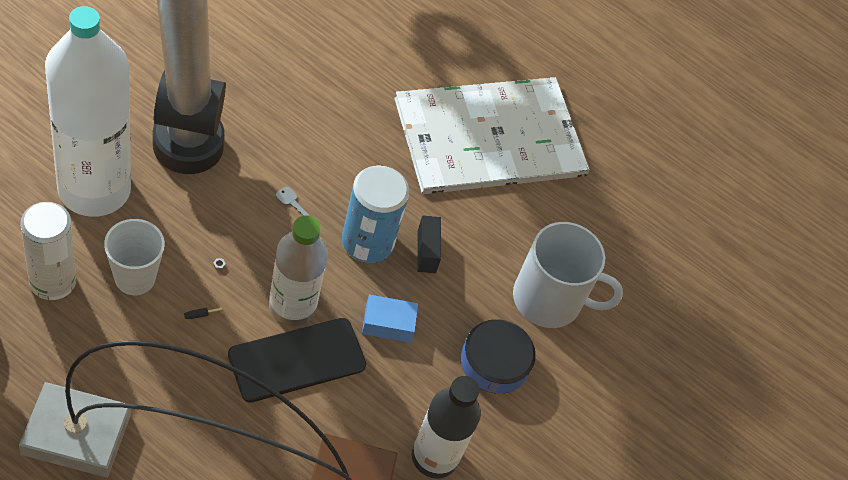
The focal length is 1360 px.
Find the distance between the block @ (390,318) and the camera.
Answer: 1.60 m
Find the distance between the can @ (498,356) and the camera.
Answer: 1.59 m
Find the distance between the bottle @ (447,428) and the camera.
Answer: 1.43 m
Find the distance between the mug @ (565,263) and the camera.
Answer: 1.69 m
